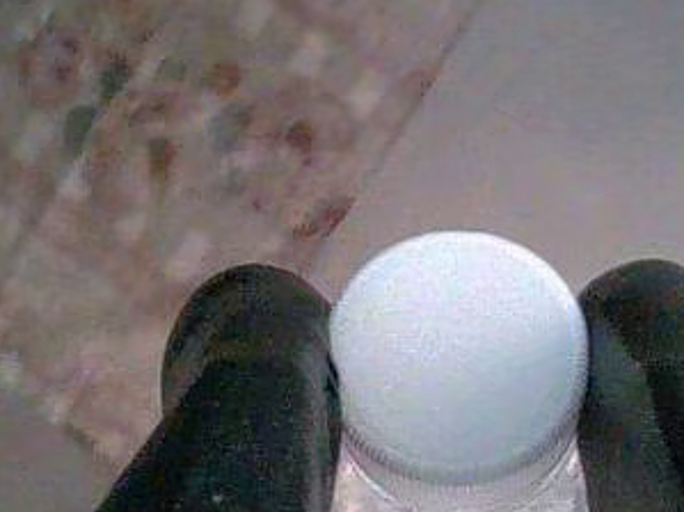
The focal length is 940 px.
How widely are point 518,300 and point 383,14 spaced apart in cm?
56.6

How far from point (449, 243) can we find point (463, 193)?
1.765 feet

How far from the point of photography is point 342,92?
0.648 m

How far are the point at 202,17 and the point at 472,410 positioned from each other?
0.622m

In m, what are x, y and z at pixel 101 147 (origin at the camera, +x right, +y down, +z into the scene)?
(-0.177, -0.081, 0.707)

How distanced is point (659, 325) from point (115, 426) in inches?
27.17

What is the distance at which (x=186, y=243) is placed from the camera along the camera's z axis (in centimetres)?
69.5

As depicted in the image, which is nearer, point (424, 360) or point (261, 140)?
point (424, 360)

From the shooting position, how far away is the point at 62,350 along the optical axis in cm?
73.6

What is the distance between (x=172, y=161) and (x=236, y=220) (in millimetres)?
65

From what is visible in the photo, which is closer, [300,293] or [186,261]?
[300,293]

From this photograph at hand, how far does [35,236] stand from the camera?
732mm

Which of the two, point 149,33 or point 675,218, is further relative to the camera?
point 149,33

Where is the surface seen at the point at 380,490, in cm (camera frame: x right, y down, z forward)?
(0.4, 2.5, 9.9)

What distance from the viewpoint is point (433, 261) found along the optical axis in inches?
3.85

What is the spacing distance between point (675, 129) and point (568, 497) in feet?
1.740

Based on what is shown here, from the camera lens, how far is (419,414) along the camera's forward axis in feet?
0.296

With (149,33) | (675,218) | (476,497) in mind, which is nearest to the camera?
(476,497)

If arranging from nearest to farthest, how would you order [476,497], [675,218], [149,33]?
[476,497]
[675,218]
[149,33]

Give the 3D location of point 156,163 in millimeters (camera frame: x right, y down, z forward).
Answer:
(-134, -68, 695)

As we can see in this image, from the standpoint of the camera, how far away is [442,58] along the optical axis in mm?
626

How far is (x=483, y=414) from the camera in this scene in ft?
0.294

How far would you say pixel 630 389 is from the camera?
0.078 metres
